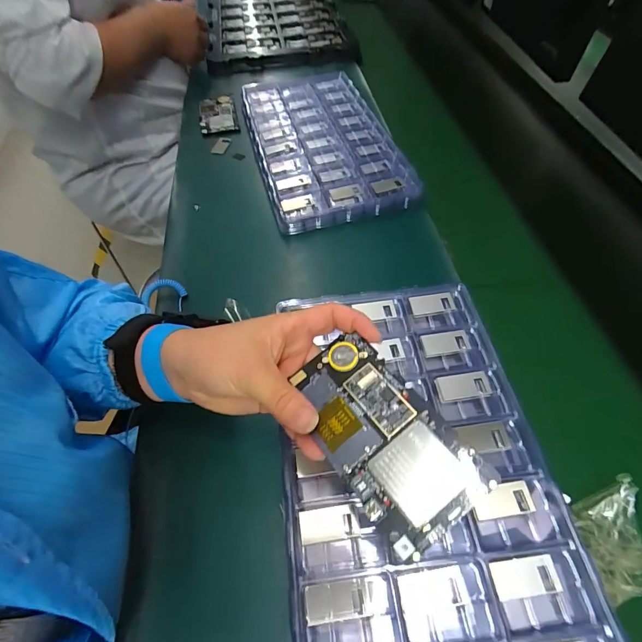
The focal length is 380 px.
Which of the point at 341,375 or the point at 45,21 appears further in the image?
the point at 45,21

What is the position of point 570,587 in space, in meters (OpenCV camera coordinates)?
(0.170, 0.181, 0.256)

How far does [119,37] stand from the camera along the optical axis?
0.676 meters

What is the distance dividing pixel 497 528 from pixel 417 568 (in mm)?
69

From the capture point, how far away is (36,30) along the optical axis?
1.564ft

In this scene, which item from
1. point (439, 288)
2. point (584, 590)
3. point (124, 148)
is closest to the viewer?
point (584, 590)

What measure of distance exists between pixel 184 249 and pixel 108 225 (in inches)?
17.30

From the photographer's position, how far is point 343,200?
20.29 inches

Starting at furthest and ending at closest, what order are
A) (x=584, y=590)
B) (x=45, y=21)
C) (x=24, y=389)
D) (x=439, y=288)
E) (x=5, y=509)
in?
(x=45, y=21), (x=439, y=288), (x=584, y=590), (x=24, y=389), (x=5, y=509)

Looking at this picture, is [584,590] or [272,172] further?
[272,172]

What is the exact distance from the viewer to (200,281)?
0.550 metres

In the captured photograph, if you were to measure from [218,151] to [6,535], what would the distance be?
575 millimetres

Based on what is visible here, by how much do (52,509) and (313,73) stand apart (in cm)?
81.7

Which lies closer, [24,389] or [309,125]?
[24,389]

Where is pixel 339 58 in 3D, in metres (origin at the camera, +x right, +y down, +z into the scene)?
(0.038, -0.533, 0.763)

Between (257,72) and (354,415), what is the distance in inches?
30.88

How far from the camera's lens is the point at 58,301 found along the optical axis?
0.312 m

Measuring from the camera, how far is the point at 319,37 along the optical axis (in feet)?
2.713

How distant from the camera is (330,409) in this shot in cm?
23.3

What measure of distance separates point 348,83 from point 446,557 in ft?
2.427

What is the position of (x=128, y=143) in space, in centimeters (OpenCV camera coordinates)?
(-37.1, -34.0, 72.1)

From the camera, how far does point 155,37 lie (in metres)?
0.684

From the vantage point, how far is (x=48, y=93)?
0.524 m
